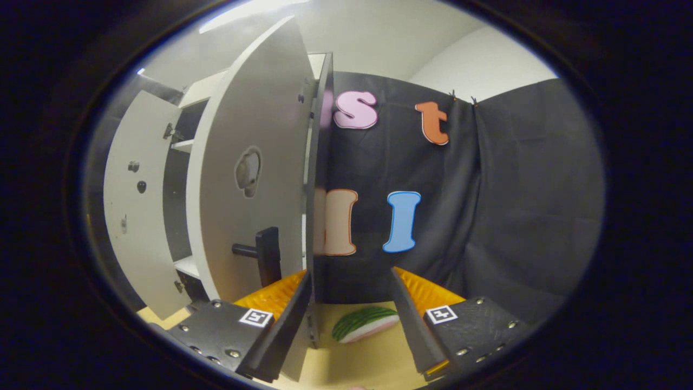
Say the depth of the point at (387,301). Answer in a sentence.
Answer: The point at (387,301) appears at a camera distance of 814 mm.
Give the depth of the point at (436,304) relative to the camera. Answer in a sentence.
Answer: The point at (436,304) lies at roughly 75 mm from the camera.
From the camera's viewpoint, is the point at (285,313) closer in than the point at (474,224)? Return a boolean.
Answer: True
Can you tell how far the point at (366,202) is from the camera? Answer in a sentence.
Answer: The range from the camera to the point at (366,202) is 756 mm.
